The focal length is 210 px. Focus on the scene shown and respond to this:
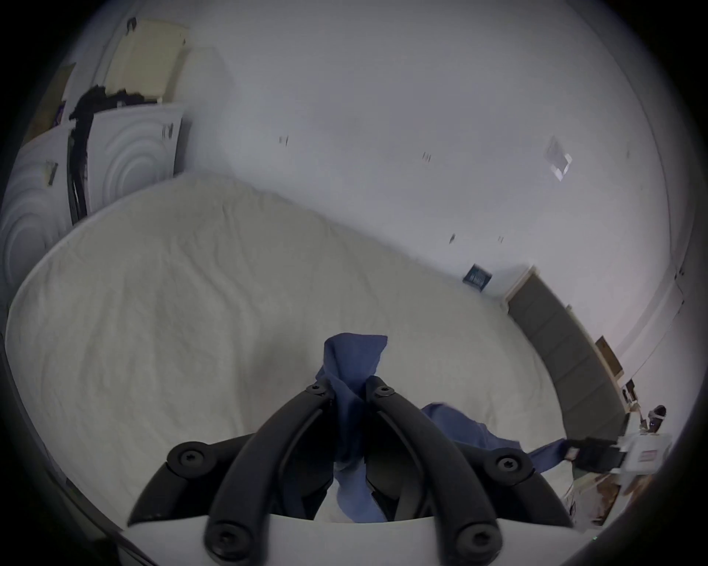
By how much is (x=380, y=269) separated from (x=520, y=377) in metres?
0.707

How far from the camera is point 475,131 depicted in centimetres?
69.6

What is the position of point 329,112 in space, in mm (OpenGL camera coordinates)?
(-110, 759, -722)

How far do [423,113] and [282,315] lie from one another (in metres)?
0.973

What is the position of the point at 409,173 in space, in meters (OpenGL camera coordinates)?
(0.252, 0.509, -0.862)

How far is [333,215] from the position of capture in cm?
100.4

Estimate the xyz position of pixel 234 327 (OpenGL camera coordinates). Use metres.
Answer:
(-0.221, -0.079, -0.342)

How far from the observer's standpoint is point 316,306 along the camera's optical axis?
1.580 feet

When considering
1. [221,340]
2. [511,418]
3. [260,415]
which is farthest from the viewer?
[511,418]

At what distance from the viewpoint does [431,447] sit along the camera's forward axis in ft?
0.163

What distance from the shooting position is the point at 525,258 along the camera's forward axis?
102.9 cm

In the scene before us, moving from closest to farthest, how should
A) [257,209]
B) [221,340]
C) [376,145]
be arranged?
[221,340]
[257,209]
[376,145]

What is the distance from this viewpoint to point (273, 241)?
597 mm

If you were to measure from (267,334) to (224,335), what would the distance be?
0.082 meters

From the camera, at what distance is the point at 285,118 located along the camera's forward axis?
29.07 inches

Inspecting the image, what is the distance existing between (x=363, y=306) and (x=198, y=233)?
502 millimetres

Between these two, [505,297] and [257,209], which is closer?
[257,209]

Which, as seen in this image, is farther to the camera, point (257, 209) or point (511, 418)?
point (257, 209)

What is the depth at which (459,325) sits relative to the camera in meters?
0.705

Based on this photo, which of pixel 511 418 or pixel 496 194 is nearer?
pixel 511 418

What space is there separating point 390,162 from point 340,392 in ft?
3.202

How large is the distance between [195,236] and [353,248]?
542 mm

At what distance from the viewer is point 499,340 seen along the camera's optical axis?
29.39 inches
